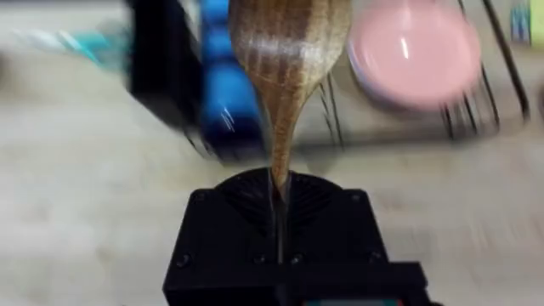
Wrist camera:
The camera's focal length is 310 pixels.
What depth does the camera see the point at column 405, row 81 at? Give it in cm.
Close to 44.3 cm.

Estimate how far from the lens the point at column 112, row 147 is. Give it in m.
Depth: 0.456 m.

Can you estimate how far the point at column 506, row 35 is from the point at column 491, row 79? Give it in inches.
Estimated: 3.4 in.

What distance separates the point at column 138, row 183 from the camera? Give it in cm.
Somewhere near 43.9 cm.

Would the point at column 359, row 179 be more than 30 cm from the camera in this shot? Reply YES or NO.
YES.

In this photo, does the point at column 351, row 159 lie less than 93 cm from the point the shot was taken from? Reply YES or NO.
YES.

